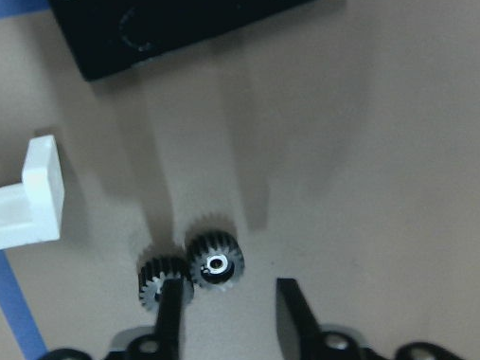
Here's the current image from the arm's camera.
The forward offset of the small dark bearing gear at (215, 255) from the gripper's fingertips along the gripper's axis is 0.9 centimeters.
